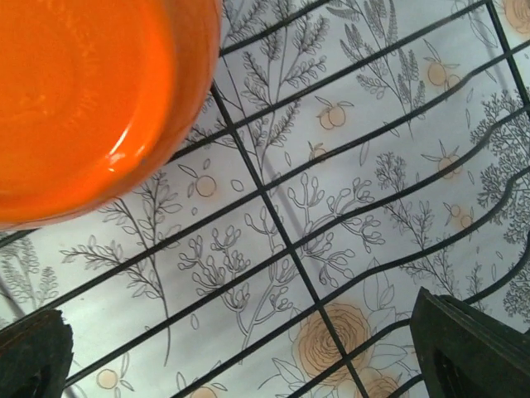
(1) how much to nudge the hand left or right for the orange patterned bowl at (44,91)
Answer in a sentence.
Solution: In the left-right direction, the orange patterned bowl at (44,91) is displaced from the claw by 3cm to the left.
(2) Estimate the vertical offset, in the end effector's frame, from the end-effector axis to the orange patterned bowl at (44,91). Answer in a sentence.
Solution: On the wrist cam picture, the orange patterned bowl at (44,91) is away from where the fingers aim, vertically, by 6cm up.
